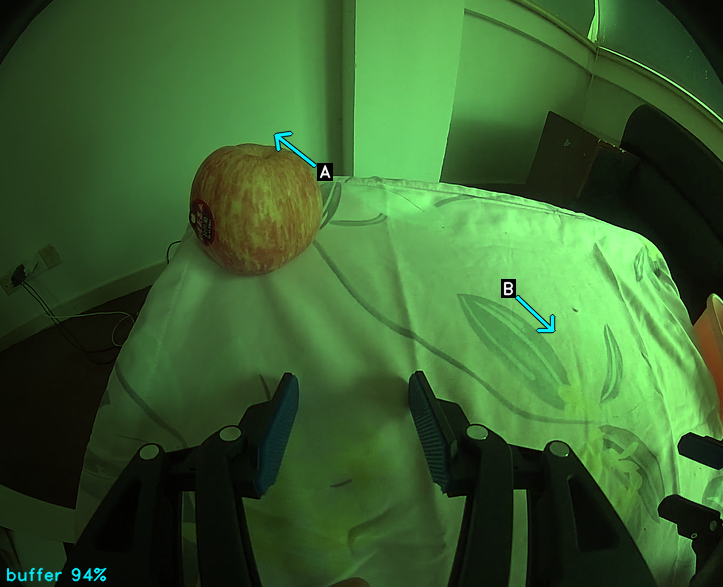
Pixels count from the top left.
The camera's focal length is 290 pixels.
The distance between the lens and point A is 65.1cm.
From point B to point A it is 74.9cm.
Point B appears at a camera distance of 15.1cm.
